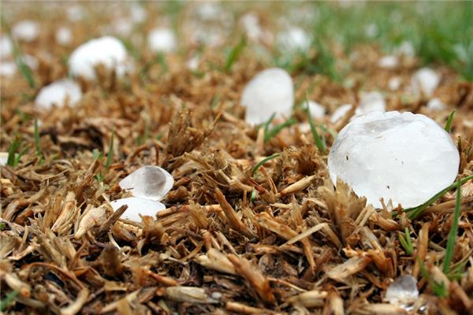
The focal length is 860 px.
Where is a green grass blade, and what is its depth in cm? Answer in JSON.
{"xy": [452, 231], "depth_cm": 25.1}
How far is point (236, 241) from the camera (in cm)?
28.4
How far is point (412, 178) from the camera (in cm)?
27.4
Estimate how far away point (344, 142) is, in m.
0.281
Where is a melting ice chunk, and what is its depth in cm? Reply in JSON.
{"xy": [394, 157], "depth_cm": 27.4}
